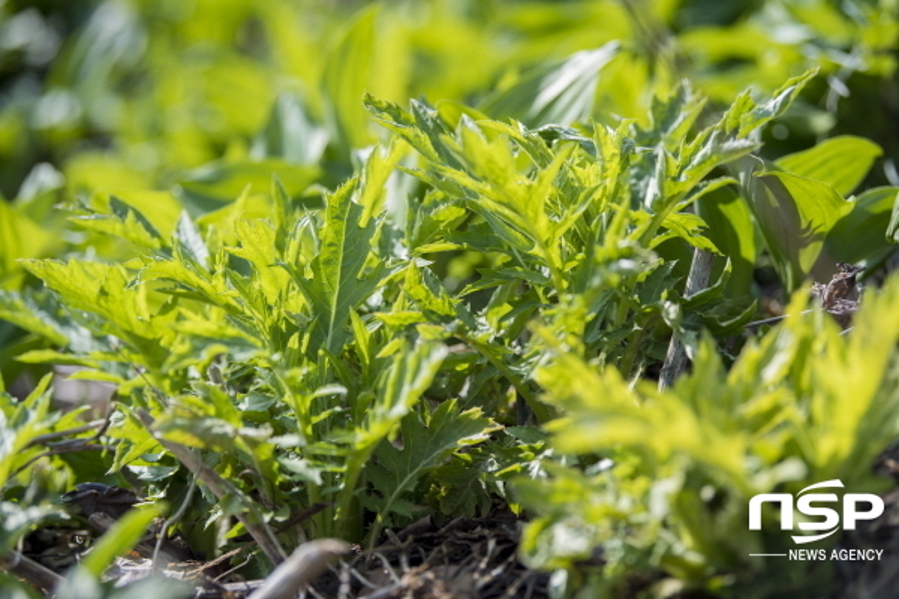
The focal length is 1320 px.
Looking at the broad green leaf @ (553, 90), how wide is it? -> approximately 5.1 cm
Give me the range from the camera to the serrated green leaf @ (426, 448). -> approximately 77.9 cm
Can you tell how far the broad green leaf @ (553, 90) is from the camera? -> approximately 108.1 cm
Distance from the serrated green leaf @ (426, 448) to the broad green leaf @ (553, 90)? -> approximately 41.0 cm
